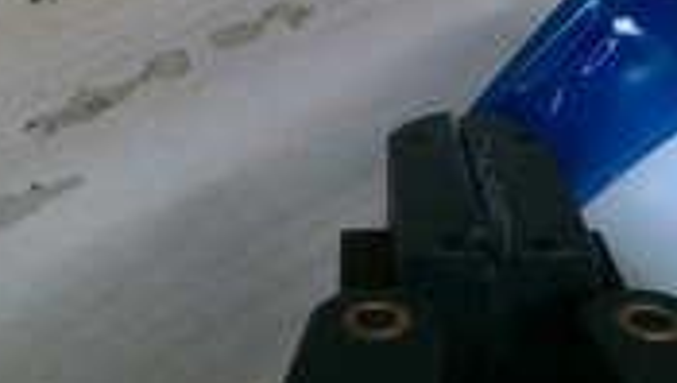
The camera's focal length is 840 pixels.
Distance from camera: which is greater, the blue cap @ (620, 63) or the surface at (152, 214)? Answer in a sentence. The surface at (152, 214) is the more distant one.
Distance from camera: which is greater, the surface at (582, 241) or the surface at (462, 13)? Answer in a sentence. The surface at (462, 13) is the more distant one.
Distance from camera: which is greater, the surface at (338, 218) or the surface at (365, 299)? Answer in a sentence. The surface at (338, 218) is the more distant one.
